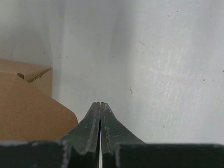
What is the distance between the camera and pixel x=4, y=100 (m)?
0.125 m.
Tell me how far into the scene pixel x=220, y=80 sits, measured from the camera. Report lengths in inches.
6.6 in.
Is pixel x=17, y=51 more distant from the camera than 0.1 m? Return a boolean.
True
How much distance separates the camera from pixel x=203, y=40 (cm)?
16.0 cm.
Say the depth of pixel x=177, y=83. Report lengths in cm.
17.2 cm.
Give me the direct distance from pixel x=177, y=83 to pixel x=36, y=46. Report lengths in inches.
5.0 in.
